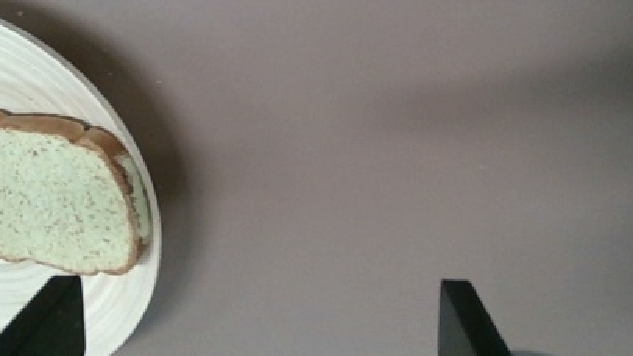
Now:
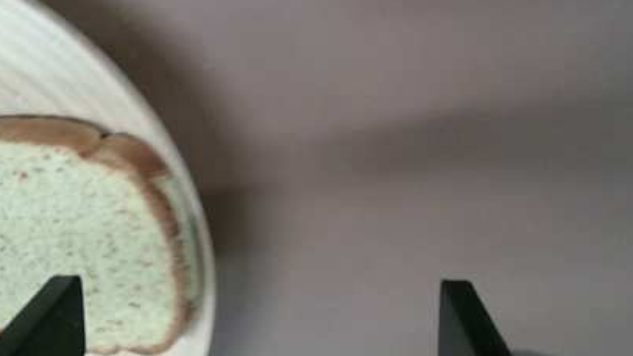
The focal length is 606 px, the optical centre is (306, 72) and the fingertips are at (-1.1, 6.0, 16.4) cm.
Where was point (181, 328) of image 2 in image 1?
[136, 257]
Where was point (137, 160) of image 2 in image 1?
[105, 145]
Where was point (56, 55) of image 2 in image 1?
[55, 76]
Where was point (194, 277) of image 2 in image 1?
[144, 222]
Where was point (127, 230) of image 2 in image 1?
[99, 190]
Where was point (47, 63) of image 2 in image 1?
[50, 80]
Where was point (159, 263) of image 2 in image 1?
[120, 212]
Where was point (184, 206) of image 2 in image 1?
[137, 175]
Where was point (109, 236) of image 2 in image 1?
[89, 194]
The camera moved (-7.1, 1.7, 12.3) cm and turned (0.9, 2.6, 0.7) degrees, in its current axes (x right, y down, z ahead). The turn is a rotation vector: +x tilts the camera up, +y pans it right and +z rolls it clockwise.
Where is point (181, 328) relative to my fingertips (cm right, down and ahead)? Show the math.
Match in image 1: (136, 257)
Lens distortion: small
With the camera's turn undone = (136, 257) rotated by (-0.9, -2.6, -0.7) degrees = (107, 272)
Parallax in x = 107 - 181 = -74 px
Pixels from centre = 107 - 306 = -199 px
Depth = (focal length * move right - pixels from centre * move ahead) / parallax = (606 * (-7.1) - (-199) * 12.3) / (-74) = (-4302.6 - (-2447.7)) / (-74) = -1854.9 / (-74) = 25.1 cm
Right of the camera = (x - centre x) * depth / focal length = (181 - 306) * 25.1 / 606 = -5.2 cm
Down from the camera = (y - centre y) * depth / focal length = (328 - 72) * 25.1 / 606 = 10.6 cm
From the fingertips = (right, down, depth) - fingertips = (-5.2, 10.6, 25.1) - (-1.1, 6.0, 16.4) = (-4.1, 4.6, 8.7) cm
Is that point where the fingertips would close? no
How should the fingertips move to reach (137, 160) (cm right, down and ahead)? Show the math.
Match in image 1: (105, 145)
Lens distortion: small
With the camera's turn undone = (105, 145) rotated by (-0.9, -2.6, -0.7) degrees = (75, 159)
Parallax in x = 75 - 137 = -62 px
Pixels from centre = 75 - 306 = -231 px
Depth = (focal length * move right - pixels from centre * move ahead) / parallax = (606 * (-7.1) - (-231) * 12.3) / (-62) = (-4302.6 - (-2841.3)) / (-62) = -1461.3 / (-62) = 23.6 cm
Right of the camera = (x - centre x) * depth / focal length = (137 - 306) * 23.6 / 606 = -6.6 cm
Down from the camera = (y - centre y) * depth / focal length = (160 - 72) * 23.6 / 606 = 3.4 cm
From the fingertips = (right, down, depth) - fingertips = (-6.6, 3.4, 23.6) - (-1.1, 6.0, 16.4) = (-5.5, -2.6, 7.2) cm
Is that point where the fingertips would close? no
